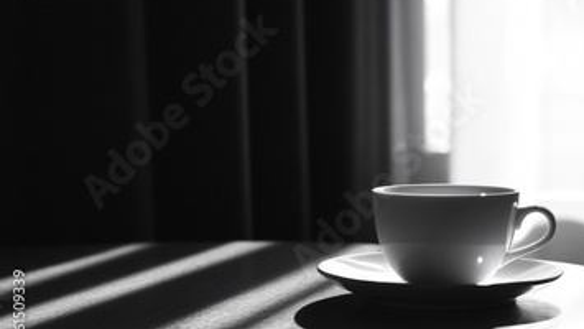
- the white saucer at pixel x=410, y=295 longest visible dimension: 5.7 inches.
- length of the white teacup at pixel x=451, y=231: 4.2 inches.
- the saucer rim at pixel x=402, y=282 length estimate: 6.0 inches.
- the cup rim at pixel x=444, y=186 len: 3.6 inches.
